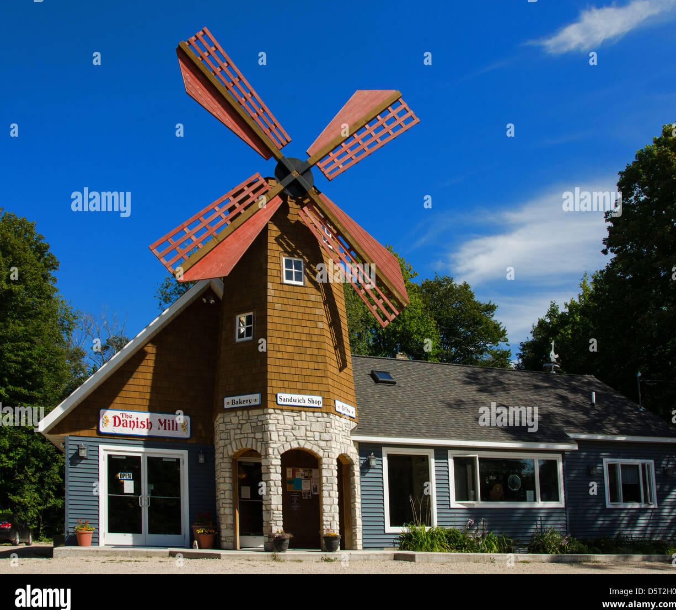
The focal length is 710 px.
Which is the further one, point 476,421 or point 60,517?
point 60,517

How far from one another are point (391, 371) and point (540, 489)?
5785mm

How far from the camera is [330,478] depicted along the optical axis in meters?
16.6

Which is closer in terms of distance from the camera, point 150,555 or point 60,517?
point 150,555

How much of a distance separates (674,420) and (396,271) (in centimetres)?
1208

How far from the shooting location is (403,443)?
18635 mm

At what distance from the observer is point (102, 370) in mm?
16697

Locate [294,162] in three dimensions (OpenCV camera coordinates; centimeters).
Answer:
(-112, -367, 1839)

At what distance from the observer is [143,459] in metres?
17.3

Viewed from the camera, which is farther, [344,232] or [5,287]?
[5,287]

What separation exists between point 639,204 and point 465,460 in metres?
15.2

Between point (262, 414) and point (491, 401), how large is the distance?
28.7ft

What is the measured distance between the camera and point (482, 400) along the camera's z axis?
72.8 ft

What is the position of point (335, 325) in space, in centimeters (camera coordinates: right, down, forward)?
(-6, 52, 1822)

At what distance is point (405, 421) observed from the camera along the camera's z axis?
19.4m

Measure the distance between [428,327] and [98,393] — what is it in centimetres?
2937

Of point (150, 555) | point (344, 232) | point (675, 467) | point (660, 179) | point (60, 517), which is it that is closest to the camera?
point (150, 555)

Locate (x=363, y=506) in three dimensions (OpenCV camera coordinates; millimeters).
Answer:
(628, 5047, 17860)

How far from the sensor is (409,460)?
18.9 m

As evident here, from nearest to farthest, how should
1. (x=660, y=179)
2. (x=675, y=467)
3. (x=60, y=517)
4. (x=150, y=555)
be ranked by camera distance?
1. (x=150, y=555)
2. (x=675, y=467)
3. (x=660, y=179)
4. (x=60, y=517)

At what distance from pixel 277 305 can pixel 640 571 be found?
10.1 m

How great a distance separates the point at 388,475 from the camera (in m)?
18.5

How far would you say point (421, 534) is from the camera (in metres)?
17.7
